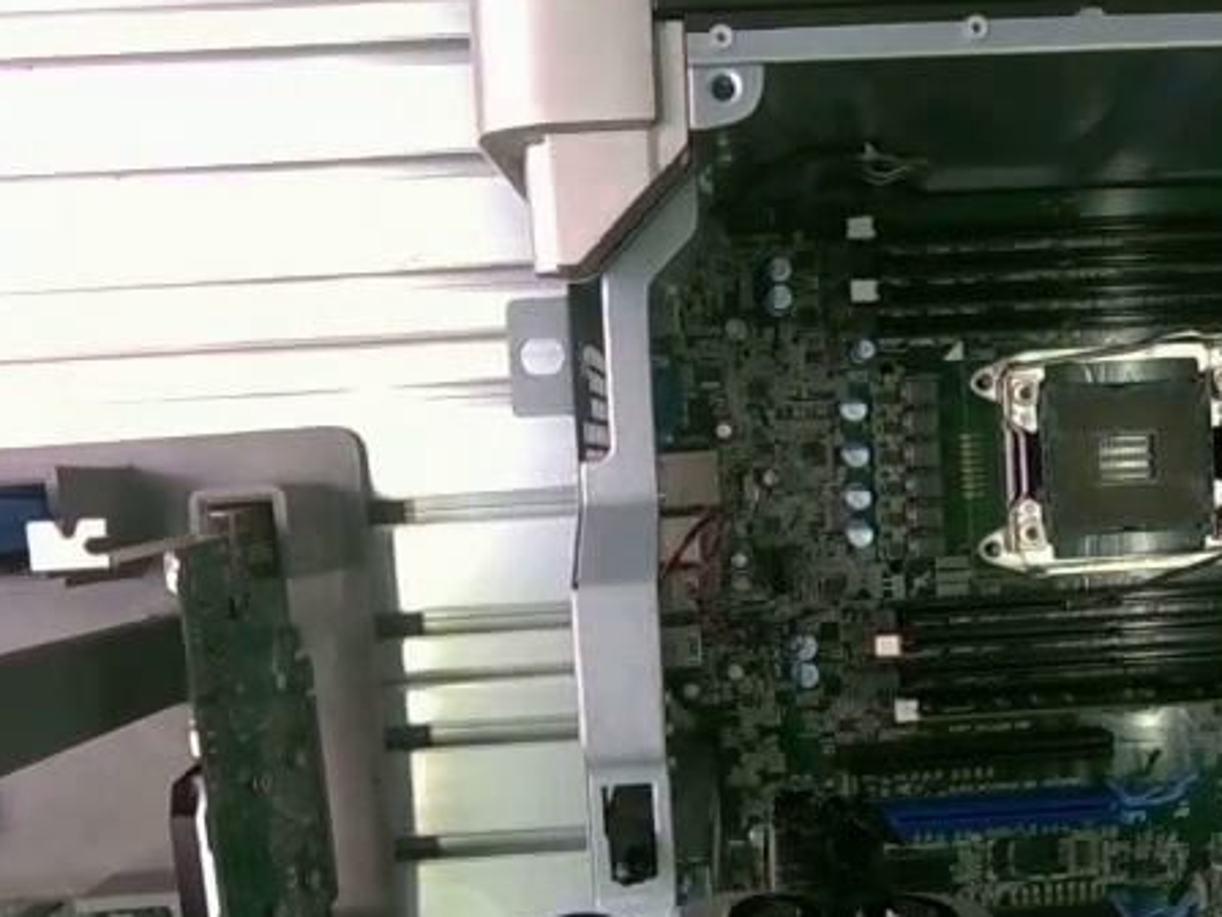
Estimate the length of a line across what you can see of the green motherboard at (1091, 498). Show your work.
True size: about 24.2 cm
Edge pixels: (1088, 193), (1096, 905)
Apparent size = sqrt((1096 - 1088)^2 + (905 - 193)^2) = 712 px
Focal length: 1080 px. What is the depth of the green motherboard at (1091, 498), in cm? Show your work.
Distance = focal length * true size / apparent size = 1080 * 24.2 / 712 = 36.7 cm
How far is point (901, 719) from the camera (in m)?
0.345
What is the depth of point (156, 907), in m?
0.347
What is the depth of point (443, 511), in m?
0.375
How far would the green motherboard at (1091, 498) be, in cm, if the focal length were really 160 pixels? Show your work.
Distance = focal length * true size / apparent size = 160 * 24.2 / 712 = 5.4 cm
